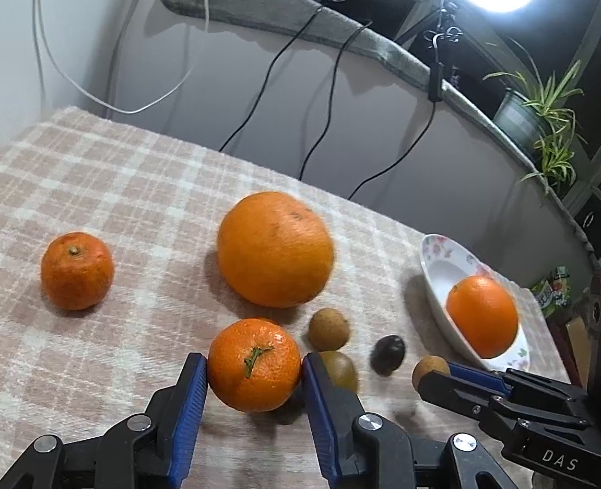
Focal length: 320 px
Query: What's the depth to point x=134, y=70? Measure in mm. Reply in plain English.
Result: Point x=134, y=70 is at a depth of 378 millimetres.
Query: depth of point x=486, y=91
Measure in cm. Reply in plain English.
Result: Point x=486, y=91 is at a depth of 61.2 centimetres.
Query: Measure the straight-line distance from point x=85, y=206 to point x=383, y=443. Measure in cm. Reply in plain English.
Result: Point x=85, y=206 and point x=383, y=443 sit about 21.2 centimetres from each other.
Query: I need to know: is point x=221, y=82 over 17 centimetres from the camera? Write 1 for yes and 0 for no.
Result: 1
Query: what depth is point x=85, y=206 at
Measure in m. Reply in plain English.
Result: The distance between the lens and point x=85, y=206 is 0.179 metres.
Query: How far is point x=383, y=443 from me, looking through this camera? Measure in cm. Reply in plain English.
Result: The camera is separated from point x=383, y=443 by 6.8 centimetres.
